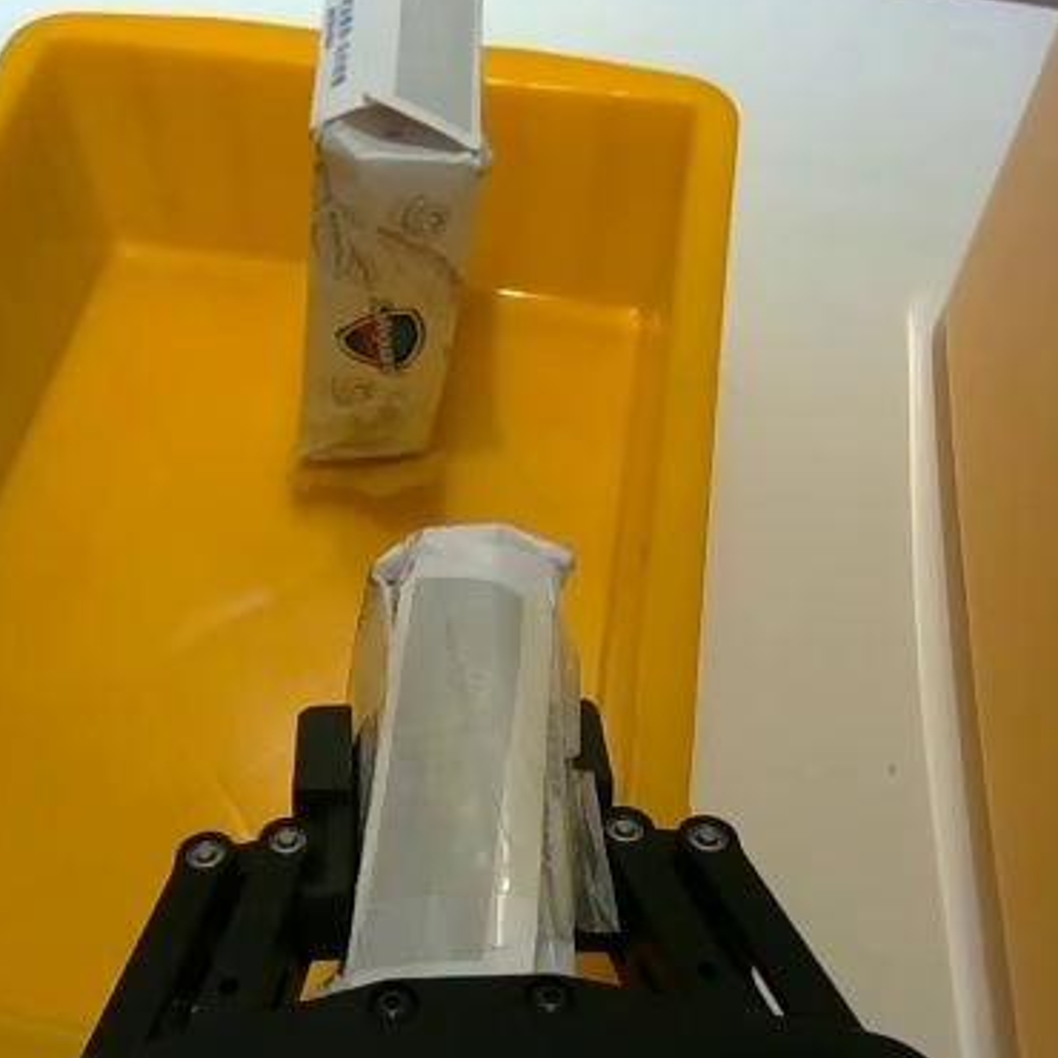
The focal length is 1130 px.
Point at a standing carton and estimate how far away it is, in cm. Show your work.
Location: (393, 207)
Edge pixels: (313, 191), (479, 197)
Size in the image = √((479 - 313)² + (197 - 191)²) = 166 px
Real size ≈ 3.2 cm
Depth = focal length × real size / size in the image = 1130 × 3.2 / 166 = 21.8 cm
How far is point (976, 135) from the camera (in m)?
0.359
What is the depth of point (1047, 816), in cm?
20.4
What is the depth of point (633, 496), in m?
0.273
